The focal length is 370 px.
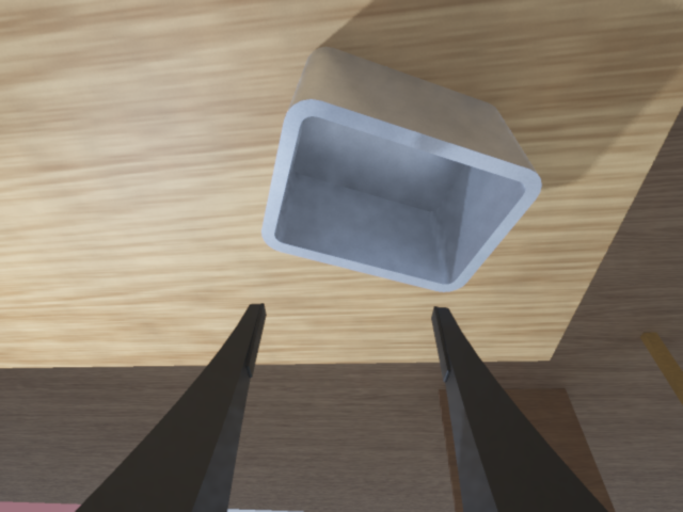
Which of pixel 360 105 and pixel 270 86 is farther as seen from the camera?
pixel 270 86

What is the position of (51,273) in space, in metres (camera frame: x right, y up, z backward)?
(-0.270, -0.016, -0.343)

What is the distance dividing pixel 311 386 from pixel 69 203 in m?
1.765

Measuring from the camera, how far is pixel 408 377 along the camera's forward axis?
5.839 feet

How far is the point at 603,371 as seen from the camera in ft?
5.444

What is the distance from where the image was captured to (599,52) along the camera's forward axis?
196 mm

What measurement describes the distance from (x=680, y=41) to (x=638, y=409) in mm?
2345

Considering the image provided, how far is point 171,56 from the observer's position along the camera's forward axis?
0.207m

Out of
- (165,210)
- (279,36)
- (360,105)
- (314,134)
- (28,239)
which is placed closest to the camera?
(360,105)

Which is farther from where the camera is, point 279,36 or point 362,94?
point 279,36

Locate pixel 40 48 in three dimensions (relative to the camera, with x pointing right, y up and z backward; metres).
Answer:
(-0.170, 0.117, -0.208)

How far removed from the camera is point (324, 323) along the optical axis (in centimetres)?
37.6

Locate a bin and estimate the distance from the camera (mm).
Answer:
(392,184), 254 mm

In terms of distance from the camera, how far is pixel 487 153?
16.1 cm

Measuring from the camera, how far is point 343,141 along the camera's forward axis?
234 mm

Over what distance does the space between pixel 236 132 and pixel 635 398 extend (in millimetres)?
2319

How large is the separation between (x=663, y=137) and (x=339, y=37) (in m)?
0.204

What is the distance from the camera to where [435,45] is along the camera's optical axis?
0.197 m
